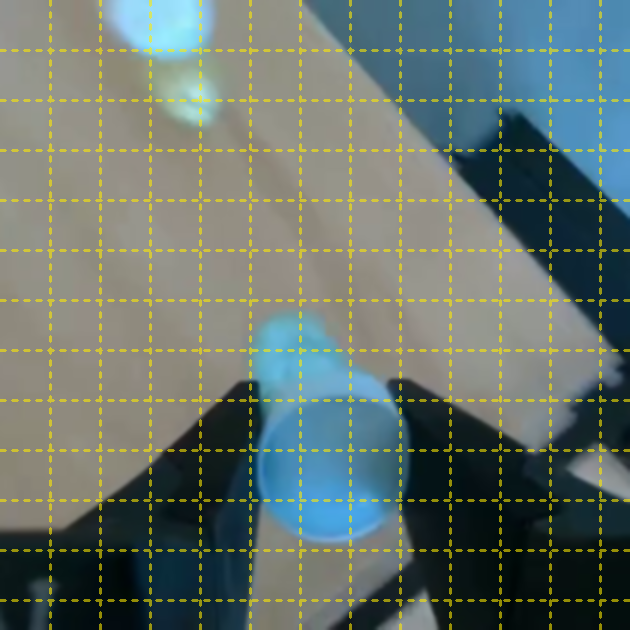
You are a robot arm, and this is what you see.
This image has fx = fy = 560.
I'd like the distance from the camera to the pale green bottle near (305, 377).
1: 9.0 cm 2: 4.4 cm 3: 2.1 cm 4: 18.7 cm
1

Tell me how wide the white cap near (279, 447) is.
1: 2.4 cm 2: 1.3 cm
1

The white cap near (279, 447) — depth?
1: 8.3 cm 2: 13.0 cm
1

